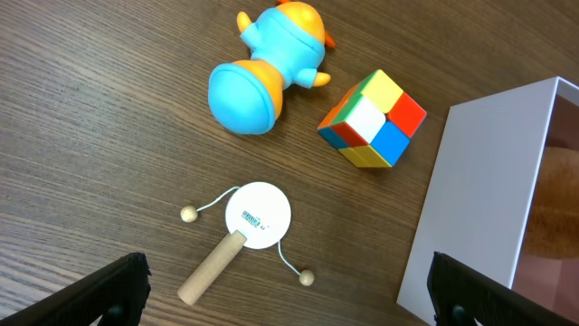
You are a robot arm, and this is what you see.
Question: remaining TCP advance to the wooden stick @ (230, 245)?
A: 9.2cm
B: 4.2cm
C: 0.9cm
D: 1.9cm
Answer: A: 9.2cm

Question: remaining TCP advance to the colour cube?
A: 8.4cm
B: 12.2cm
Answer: B: 12.2cm

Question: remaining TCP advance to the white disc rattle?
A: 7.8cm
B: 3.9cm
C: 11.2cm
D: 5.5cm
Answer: C: 11.2cm

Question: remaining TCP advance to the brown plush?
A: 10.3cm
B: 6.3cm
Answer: A: 10.3cm

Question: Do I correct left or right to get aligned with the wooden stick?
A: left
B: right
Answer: A: left

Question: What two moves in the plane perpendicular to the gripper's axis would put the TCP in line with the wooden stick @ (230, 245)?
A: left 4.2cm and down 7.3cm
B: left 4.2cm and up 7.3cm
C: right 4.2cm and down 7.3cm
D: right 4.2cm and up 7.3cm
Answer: A: left 4.2cm and down 7.3cm

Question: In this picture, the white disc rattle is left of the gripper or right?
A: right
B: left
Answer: B: left

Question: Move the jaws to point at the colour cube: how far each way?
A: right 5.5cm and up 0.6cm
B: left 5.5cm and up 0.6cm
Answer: A: right 5.5cm and up 0.6cm

